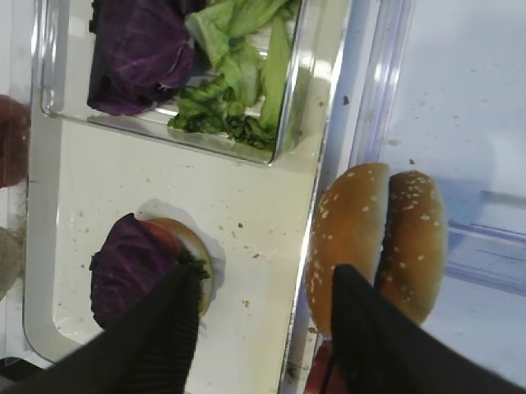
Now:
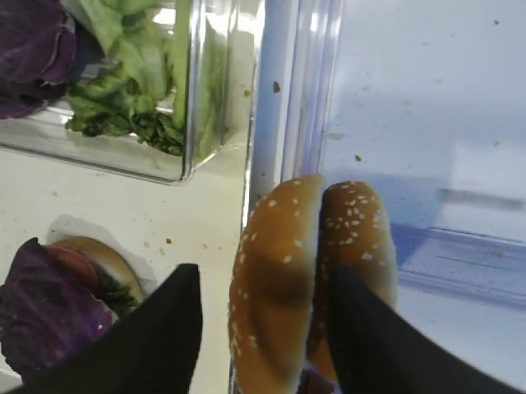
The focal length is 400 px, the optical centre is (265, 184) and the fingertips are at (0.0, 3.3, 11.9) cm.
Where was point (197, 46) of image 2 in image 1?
[295, 60]
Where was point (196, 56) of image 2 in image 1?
[292, 68]
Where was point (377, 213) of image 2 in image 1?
[433, 189]
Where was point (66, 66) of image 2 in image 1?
[182, 74]
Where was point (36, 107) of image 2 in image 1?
[146, 108]
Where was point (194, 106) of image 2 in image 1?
[288, 104]
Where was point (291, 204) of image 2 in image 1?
[367, 174]
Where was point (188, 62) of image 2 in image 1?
[287, 72]
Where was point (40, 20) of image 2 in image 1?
[166, 37]
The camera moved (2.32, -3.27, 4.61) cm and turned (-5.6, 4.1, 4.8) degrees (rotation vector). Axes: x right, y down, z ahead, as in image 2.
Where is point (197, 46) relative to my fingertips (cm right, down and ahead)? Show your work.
Same point in image 1: (295, 60)
Lens distortion: small
Corrected for the turn = (295, 60) rotated by (5.6, -4.1, -4.8) degrees = (254, 15)
Parallax in x = 254 − 197 = 57 px
Pixels from centre = 254 − 265 = -11 px
Depth = (focal length × move right − pixels from centre × move ahead) / parallax = (400 × 2.32 − (-11) × 4.61) / 57 = (928 − (-50.71)) / 57 = 978.71 / 57 = 17.2 cm
Right of the camera = (x − centre x) × depth / focal length = (197 − 265) × 17.2 / 400 = -2.9 cm
Down from the camera = (y − centre y) × depth / focal length = (46 − 184) × 17.2 / 400 = -5.9 cm
From the fingertips = (right, down, depth) − fingertips = (-2.9, -5.9, 17.2) − (0.0, 3.3, 11.9) = (-2.9, -9.2, 5.3) cm
Between the fingers? no
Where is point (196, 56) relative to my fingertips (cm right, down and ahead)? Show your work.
Same point in image 1: (292, 68)
Lens distortion: small
Corrected for the turn = (292, 68) rotated by (5.6, -4.1, -4.8) degrees = (252, 24)
Parallax in x = 252 − 196 = 56 px
Pixels from centre = 252 − 265 = -13 px
Depth = (focal length × move right − pixels from centre × move ahead) / parallax = (400 × 2.32 − (-13) × 4.61) / 56 = (928 − (-59.93)) / 56 = 987.93 / 56 = 17.6 cm
Right of the camera = (x − centre x) × depth / focal length = (196 − 265) × 17.6 / 400 = -3.0 cm
Down from the camera = (y − centre y) × depth / focal length = (56 − 184) × 17.6 / 400 = -5.6 cm
From the fingertips = (right, down, depth) − fingertips = (-3.0, -5.6, 17.6) − (0.0, 3.3, 11.9) = (-3.0, -8.9, 5.7) cm
Between the fingers? no
